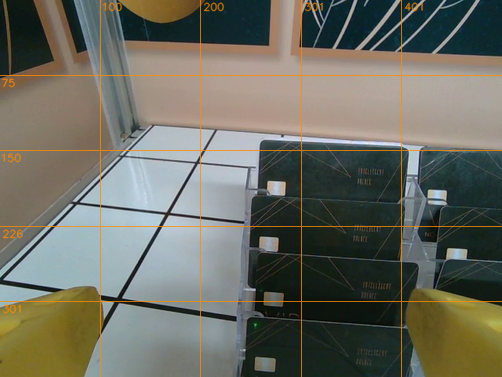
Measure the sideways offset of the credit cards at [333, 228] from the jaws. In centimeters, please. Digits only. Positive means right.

4.5

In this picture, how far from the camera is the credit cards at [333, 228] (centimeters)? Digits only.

17.4

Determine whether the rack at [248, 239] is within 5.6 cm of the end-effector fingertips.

no

